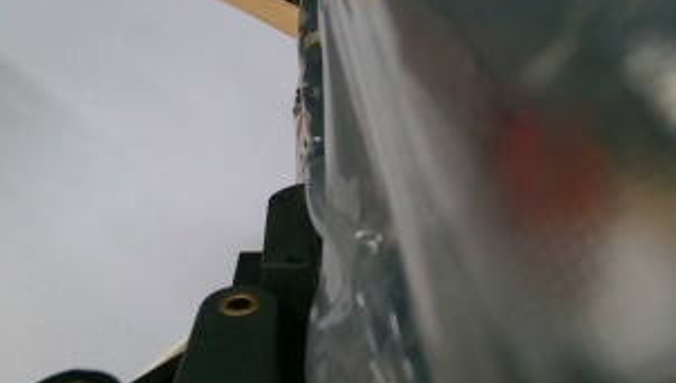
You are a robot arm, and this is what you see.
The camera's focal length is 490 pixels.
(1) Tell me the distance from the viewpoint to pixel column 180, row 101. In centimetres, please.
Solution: 44.6
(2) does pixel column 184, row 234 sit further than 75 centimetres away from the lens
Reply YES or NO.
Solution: NO.
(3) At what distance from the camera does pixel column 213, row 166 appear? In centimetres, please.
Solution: 39.8
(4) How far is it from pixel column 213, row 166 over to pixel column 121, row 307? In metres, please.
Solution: 0.135
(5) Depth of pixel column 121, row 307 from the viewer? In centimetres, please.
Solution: 31.4
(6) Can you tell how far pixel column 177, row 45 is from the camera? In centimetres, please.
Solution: 50.2
